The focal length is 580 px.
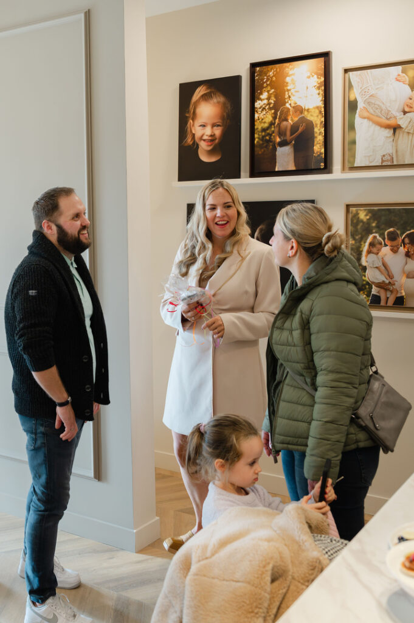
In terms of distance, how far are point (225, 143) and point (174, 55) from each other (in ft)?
2.33

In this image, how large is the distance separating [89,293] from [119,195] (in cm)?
61

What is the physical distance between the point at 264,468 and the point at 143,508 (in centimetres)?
97

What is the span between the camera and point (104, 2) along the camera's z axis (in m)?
2.67

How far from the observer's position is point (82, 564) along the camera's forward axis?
8.86 ft

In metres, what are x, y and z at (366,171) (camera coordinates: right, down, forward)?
(0.85, -0.75, 3.08)

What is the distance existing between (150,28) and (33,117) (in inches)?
51.3

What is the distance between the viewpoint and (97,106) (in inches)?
108

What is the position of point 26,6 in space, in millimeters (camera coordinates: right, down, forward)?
(-918, -1547, 2926)

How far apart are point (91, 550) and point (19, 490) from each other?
0.62 m

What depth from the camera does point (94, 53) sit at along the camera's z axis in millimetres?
2723

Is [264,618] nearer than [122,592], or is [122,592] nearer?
[264,618]

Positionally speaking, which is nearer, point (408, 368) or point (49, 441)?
point (49, 441)

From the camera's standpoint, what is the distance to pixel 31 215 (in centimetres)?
299

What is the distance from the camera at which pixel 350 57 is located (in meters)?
3.10

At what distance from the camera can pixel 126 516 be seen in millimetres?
2848

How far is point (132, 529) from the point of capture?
283cm

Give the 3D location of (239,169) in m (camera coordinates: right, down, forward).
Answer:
(0.20, -0.87, 3.51)

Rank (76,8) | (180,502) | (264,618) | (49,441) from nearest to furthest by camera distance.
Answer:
(264,618) < (49,441) < (76,8) < (180,502)

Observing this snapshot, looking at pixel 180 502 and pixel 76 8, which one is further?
pixel 180 502

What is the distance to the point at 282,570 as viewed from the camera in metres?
1.06

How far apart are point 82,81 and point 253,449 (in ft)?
6.51

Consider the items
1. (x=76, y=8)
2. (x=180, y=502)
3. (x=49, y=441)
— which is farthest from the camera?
(x=180, y=502)
